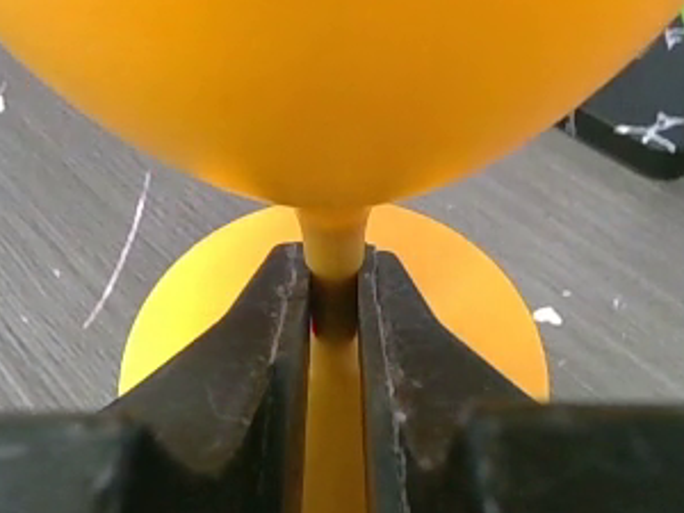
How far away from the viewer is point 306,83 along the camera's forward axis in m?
0.068

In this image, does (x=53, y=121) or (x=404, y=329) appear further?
(x=53, y=121)

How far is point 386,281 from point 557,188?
10.41 inches

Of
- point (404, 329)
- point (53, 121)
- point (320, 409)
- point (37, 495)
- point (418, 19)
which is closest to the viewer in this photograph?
point (37, 495)

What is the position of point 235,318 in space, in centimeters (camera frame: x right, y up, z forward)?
(-1.3, -0.7, 11.1)

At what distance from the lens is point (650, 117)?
368mm

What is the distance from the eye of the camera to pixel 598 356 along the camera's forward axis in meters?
0.331

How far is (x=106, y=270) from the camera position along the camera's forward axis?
37.2 centimetres

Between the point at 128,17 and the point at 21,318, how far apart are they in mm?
323

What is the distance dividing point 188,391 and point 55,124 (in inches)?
14.32

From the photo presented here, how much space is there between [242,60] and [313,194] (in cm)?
2.4

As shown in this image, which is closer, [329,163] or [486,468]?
[486,468]

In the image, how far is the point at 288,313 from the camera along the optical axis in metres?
0.113

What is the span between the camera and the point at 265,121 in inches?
2.87

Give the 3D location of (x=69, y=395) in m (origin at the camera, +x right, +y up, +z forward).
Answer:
(-0.102, -0.051, 0.341)

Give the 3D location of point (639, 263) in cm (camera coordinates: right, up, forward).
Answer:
(11.6, -0.2, 35.1)

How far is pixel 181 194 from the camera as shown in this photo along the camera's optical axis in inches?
15.41

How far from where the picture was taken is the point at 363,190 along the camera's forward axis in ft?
0.283

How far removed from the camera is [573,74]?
74 millimetres

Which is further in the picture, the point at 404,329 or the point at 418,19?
the point at 404,329

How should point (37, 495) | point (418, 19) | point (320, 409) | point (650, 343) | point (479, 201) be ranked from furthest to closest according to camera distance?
point (479, 201) → point (650, 343) → point (320, 409) → point (418, 19) → point (37, 495)
